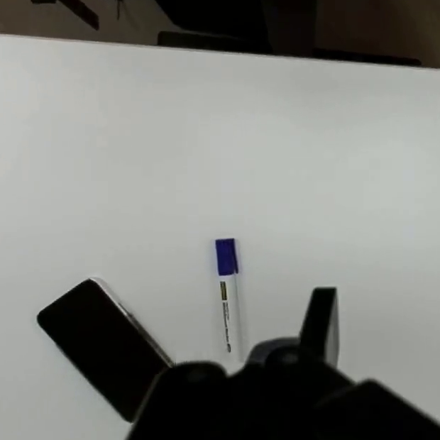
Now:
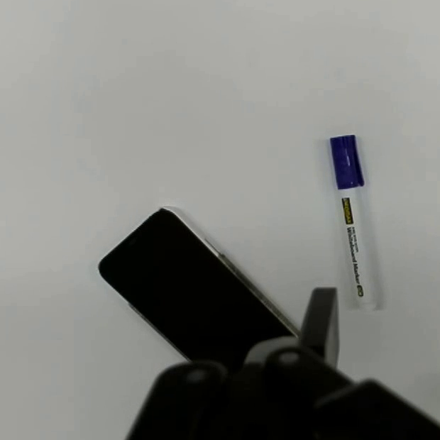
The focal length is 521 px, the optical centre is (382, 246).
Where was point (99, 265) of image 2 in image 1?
[38, 316]
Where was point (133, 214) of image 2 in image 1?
[66, 282]
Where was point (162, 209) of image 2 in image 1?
[88, 279]
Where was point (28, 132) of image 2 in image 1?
out of view
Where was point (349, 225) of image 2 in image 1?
[224, 300]
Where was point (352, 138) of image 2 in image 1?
[232, 240]
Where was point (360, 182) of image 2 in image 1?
[236, 271]
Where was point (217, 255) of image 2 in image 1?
[126, 314]
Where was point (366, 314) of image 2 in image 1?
[234, 365]
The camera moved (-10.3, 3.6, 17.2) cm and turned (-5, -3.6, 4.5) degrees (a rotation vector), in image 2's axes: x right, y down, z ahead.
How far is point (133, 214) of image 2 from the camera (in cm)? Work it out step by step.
Match in image 1: (66, 282)
Lens distortion: small
With the camera's turn undone = (66, 282) rotated by (5, 3.6, -4.5) degrees = (112, 259)
Shift in y = 259 - 214 = 45 px
Pixels from centre = 259 - 246 = 13 px
Depth = (focal length * move down - pixels from centre * move ahead) / shift = (521 * 3.6 - 13 * 17.2) / 45 = (1875.6 - 223.6) / 45 = 1652 / 45 = 36.7 cm
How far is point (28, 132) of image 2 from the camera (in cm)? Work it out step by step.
Match in image 1: out of view, so can't triangulate
Depth ~ 35.7 cm
